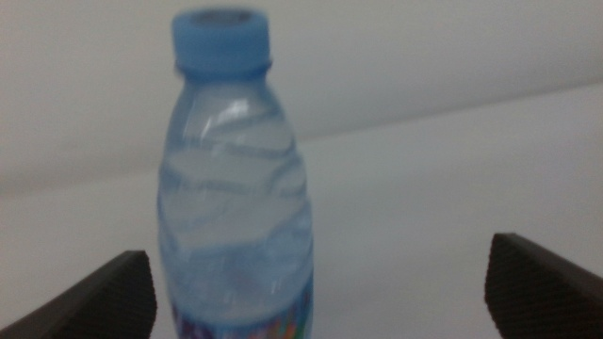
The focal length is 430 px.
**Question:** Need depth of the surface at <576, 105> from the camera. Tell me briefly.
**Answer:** Somewhere near 48 cm.

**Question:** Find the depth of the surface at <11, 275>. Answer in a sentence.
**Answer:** I'd estimate 27 cm.

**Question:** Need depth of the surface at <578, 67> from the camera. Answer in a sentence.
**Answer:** It's roughly 58 cm from the lens.

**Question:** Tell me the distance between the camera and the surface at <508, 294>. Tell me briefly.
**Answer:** Looks like 11 cm.

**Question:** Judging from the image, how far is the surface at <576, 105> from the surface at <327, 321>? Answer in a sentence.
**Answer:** They're about 41 cm apart.

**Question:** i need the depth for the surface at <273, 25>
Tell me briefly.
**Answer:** Looks like 41 cm.

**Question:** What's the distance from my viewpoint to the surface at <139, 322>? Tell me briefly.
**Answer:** Close to 11 cm.

